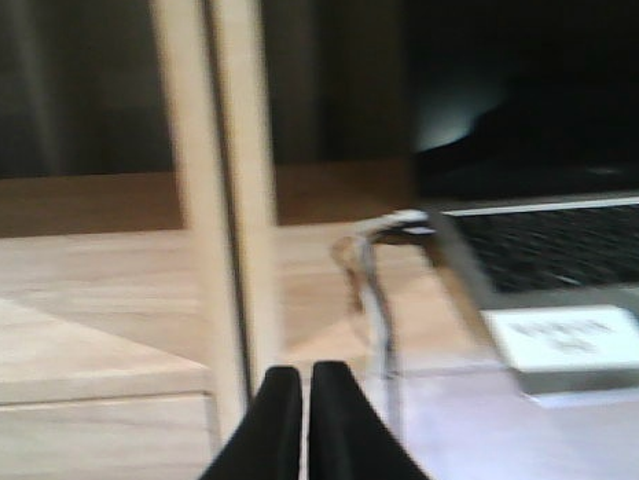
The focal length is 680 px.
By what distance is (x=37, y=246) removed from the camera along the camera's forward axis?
1.694 feet

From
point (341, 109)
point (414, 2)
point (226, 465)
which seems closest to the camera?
point (226, 465)

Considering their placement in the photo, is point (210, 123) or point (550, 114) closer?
point (210, 123)

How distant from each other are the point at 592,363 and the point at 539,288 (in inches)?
2.83

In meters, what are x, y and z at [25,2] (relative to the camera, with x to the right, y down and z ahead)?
(-0.279, -0.225, 0.648)

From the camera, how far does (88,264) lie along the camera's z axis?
489mm

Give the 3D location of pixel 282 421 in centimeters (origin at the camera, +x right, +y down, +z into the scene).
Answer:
(-0.5, 2.5, 9.5)

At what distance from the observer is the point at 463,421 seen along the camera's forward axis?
42.2 centimetres

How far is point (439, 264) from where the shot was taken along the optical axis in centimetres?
47.9

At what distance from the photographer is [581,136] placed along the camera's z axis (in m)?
0.555

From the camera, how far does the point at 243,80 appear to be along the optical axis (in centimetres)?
31.0

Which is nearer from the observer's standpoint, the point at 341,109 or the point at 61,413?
the point at 61,413

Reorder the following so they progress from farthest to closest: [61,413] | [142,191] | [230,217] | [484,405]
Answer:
[142,191] > [484,405] > [61,413] > [230,217]

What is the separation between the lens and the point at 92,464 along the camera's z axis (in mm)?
406

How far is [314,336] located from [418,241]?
0.137 m

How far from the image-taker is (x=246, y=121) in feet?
1.047

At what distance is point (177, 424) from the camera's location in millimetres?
398

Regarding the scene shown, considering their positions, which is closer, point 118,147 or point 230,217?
point 230,217

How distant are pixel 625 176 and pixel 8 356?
0.473 meters

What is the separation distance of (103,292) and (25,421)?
0.099 meters

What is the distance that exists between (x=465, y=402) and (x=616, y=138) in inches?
10.82

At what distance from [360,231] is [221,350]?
17.8cm

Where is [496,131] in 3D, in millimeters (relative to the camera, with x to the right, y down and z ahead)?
(140, -86, 545)
